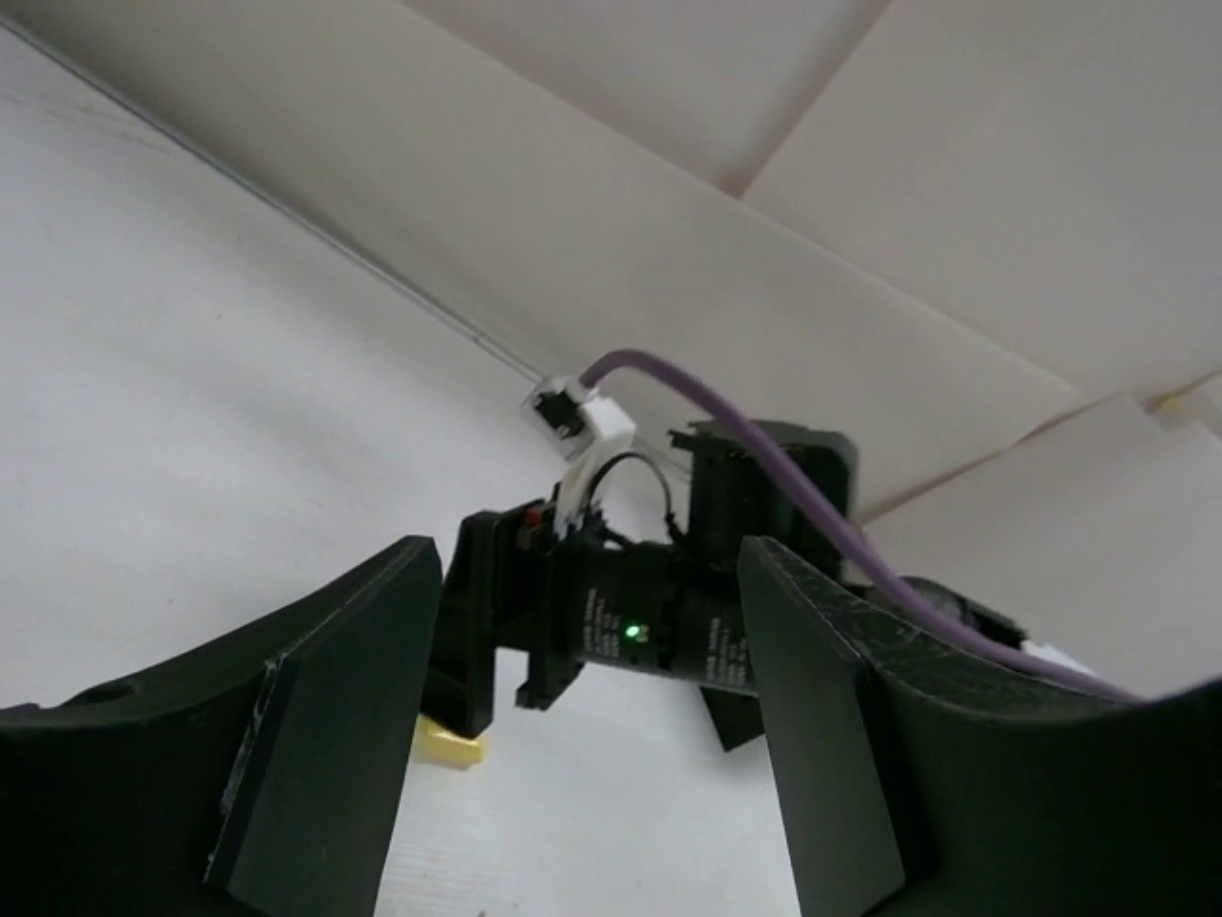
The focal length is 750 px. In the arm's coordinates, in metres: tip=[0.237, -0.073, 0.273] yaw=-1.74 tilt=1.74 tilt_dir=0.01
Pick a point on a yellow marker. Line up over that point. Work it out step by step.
Yellow marker: at (434, 753)
Spot straight below the gripper: below the picture
Offset right in the picture ≈ 0.123 m
Offset up in the picture ≈ 0.128 m
Picture right, in the arm's axes = (cos(yaw), sin(yaw)) = (cos(-1.74), sin(-1.74)) = (-0.168, -0.986)
Picture up, in the arm's axes = (-sin(yaw), cos(yaw)) = (0.986, -0.168)
Move = offset right * picture right + offset up * picture up = 0.123 * (-0.168, -0.986) + 0.128 * (0.986, -0.168) = (0.106, -0.143) m
Goal = tip + move = (0.237, -0.073) + (0.106, -0.143) = (0.343, -0.216) m
Distance to move = sqrt(0.106^2 + (-0.143)^2) = 0.178 m
Lined up before the move (within 0.02 m)? 0.178 >= 0.02, so no
